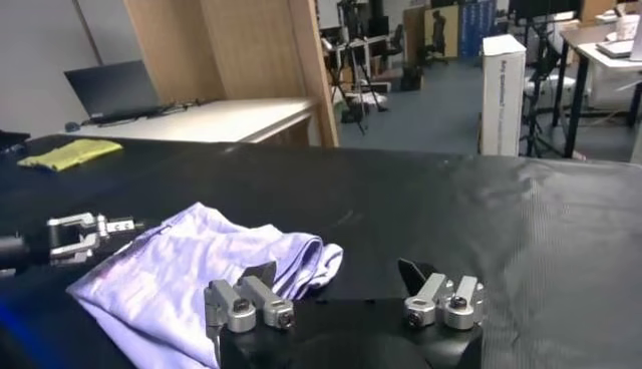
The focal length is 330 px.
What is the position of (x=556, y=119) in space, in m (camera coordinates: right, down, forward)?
(1.953, -0.590, 2.739)

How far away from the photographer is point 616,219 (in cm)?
37.3

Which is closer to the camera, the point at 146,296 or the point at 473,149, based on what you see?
the point at 146,296

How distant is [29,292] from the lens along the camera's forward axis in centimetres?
43.1

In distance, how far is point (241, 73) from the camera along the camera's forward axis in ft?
5.865

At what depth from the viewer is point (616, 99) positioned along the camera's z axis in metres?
2.705

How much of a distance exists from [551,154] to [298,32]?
6.179 feet

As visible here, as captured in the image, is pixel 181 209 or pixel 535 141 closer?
pixel 181 209

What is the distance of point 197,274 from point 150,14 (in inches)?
86.36

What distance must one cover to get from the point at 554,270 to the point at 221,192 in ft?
1.726

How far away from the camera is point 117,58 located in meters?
3.294

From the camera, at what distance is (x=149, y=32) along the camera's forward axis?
2042 millimetres

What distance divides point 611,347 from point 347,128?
3.580 metres

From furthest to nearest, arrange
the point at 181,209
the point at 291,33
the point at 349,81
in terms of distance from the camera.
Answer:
the point at 349,81, the point at 291,33, the point at 181,209

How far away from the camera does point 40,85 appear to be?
295.6 centimetres

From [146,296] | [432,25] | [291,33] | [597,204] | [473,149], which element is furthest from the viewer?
[432,25]

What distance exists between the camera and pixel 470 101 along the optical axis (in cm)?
390.9

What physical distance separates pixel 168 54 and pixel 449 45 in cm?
521.3

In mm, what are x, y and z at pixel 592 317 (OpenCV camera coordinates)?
(223, 105, 271)

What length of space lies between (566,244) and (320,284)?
0.268 m

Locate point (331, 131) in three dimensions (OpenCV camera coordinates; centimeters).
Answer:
(3.3, -23.4, 132.6)

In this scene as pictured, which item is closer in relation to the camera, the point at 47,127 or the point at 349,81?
the point at 47,127

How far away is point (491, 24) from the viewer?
5628 millimetres
